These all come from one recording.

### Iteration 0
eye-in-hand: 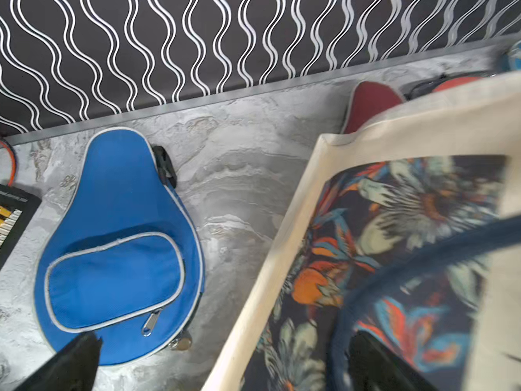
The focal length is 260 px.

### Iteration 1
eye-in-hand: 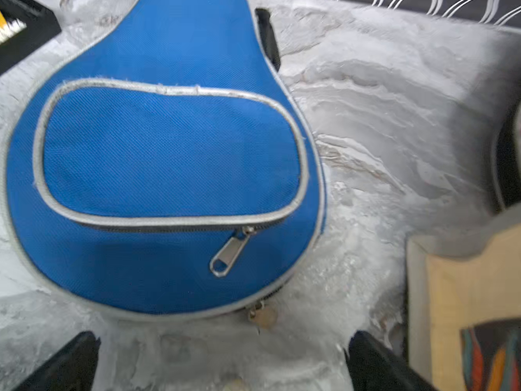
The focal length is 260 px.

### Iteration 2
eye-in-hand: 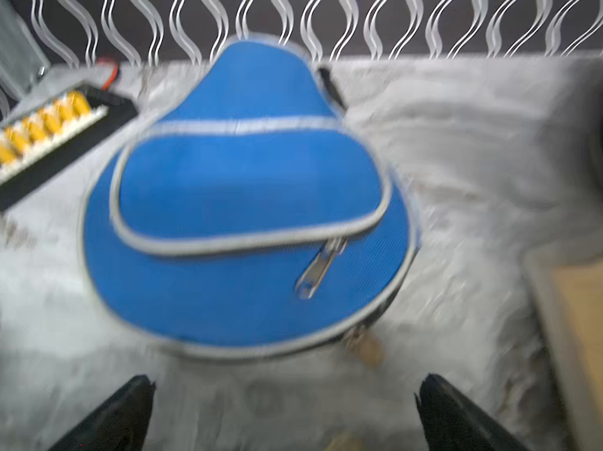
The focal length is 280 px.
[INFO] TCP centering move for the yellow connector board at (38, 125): left by 207 millimetres; up by 62 millimetres
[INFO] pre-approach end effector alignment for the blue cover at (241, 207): left by 24 millimetres; up by 38 millimetres
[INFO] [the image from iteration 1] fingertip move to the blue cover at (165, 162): left by 33 millimetres; up by 43 millimetres; forward by 73 millimetres
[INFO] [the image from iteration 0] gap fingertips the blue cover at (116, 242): 244 millimetres
